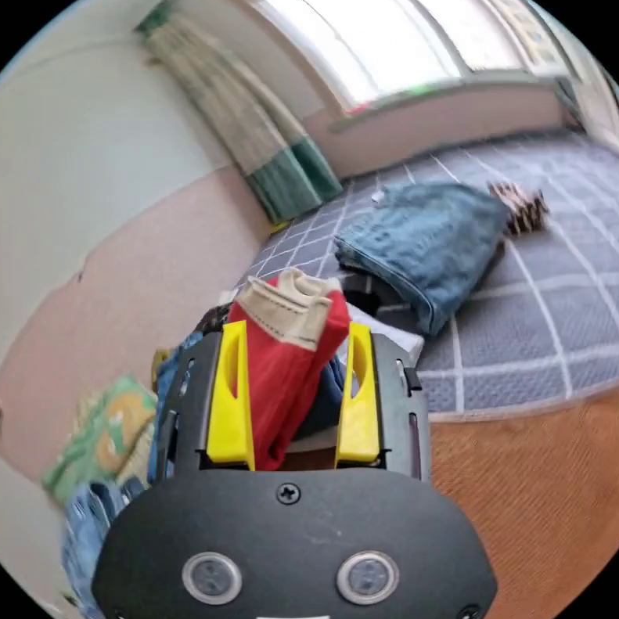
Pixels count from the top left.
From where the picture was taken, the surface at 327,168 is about 137.2 centimetres away.
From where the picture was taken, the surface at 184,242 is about 113.3 centimetres away.
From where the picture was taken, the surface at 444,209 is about 47.6 centimetres away.
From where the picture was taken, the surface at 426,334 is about 44.6 centimetres away.
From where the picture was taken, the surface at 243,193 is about 154.6 centimetres away.
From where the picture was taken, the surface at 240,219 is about 148.7 centimetres away.
